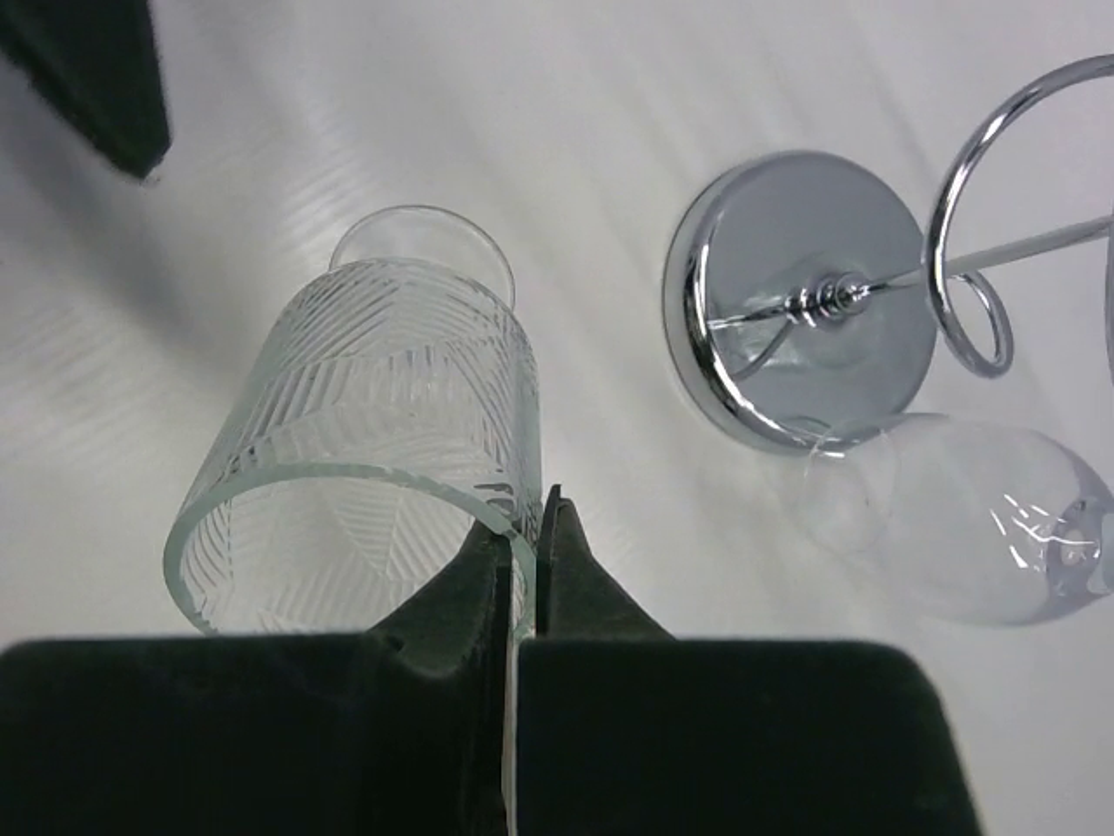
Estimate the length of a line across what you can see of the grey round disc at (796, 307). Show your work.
Real size ≈ 13.2 cm
Edge pixels: (774, 155), (816, 434)
Size in pixels = √((816 − 774)² + (434 − 155)²) = 282 px
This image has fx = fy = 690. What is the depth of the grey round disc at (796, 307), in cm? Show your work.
Depth = focal length × real size / size in pixels = 690 × 13.2 / 282 = 32.3 cm
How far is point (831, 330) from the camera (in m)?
0.321
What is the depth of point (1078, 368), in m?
0.398
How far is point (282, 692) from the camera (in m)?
0.032
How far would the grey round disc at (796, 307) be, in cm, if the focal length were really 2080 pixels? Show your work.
Depth = focal length × real size / size in pixels = 2080 × 13.2 / 282 = 97.4 cm
